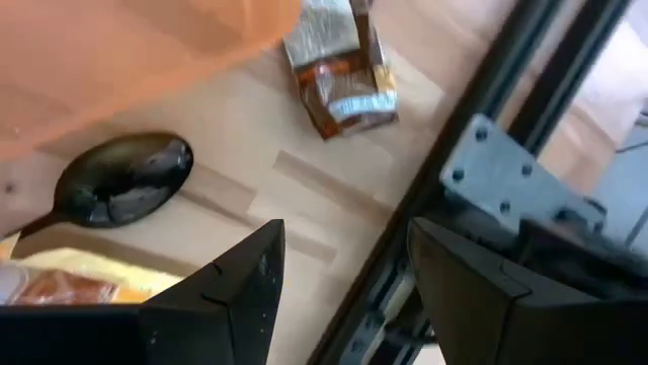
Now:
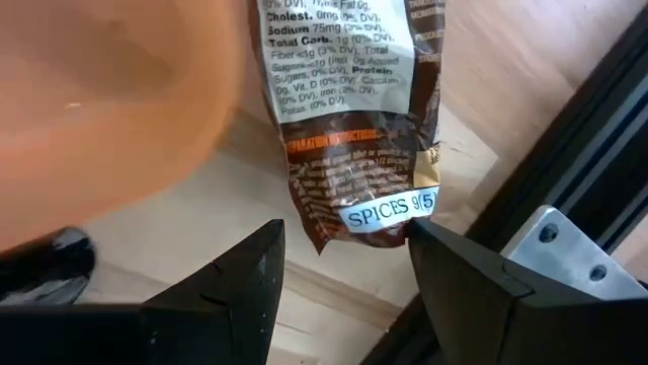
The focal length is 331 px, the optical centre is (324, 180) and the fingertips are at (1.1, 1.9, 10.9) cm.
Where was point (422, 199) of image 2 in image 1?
[384, 100]
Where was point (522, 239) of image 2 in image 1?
[464, 139]
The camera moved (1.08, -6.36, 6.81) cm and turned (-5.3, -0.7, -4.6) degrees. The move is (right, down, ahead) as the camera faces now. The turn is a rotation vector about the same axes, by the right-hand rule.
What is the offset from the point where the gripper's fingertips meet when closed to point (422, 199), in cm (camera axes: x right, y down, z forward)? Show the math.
Match in image 1: (384, 100)
Lens distortion: small
Without the rotation = (384, 100) rotated by (5.3, 0.7, 4.6) degrees = (398, 72)
Disparity in y = 72 - 199 = -127 px
Pixels from centre = 72 - 180 = -108 px
Depth = (focal length * move down - pixels from centre * move ahead) / disparity = (331 * (-6.36) - (-108) * 6.81) / (-127) = (-2105.16 - (-735.48)) / (-127) = -1369.68 / (-127) = 10.8 cm
Right of the camera = (x - centre x) * depth / focal length = (422 - 324) * 10.8 / 331 = 3.2 cm
Down from the camera = (y - centre y) * depth / focal length = (199 - 180) * 10.8 / 331 = 0.6 cm
From the fingertips = (right, down, depth) - fingertips = (3.2, 0.6, 10.8) - (1.1, 1.9, 10.9) = (2.1, -1.3, -0.1) cm
If I closed now, would that point be between the fingertips? maybe
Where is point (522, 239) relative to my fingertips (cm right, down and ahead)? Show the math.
Match in image 1: (464, 139)
Lens distortion: small
Without the rotation = (464, 139) rotated by (5.3, 0.7, 4.6) degrees = (475, 119)
Disparity in y = 119 - 239 = -120 px
Pixels from centre = 119 - 180 = -61 px
Depth = (focal length * move down - pixels from centre * move ahead) / disparity = (331 * (-6.36) - (-61) * 6.81) / (-120) = (-2105.16 - (-415.41)) / (-120) = -1689.75 / (-120) = 14.1 cm
Right of the camera = (x - centre x) * depth / focal length = (522 - 324) * 14.1 / 331 = 8.4 cm
Down from the camera = (y - centre y) * depth / focal length = (239 - 180) * 14.1 / 331 = 2.5 cm
From the fingertips = (right, down, depth) - fingertips = (8.4, 2.5, 14.1) - (1.1, 1.9, 10.9) = (7.3, 0.6, 3.2) cm
If I closed now, would that point be between the fingertips? no
